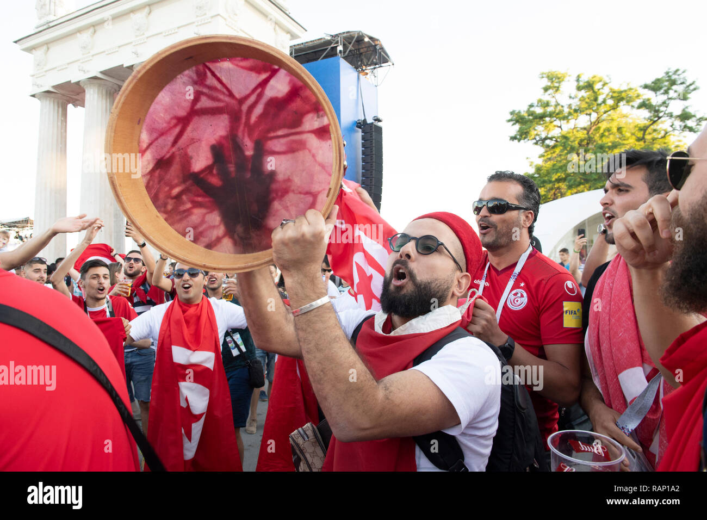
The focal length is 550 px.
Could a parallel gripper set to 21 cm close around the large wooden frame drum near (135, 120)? No.
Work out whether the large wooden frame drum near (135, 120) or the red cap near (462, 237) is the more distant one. The more distant is the red cap.
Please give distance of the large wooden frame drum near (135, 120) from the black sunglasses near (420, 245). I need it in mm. It comes to 565 mm.
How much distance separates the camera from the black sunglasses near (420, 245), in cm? It's roughly 109.7 cm from the lens.
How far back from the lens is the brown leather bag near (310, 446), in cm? Close to 113.4 cm.
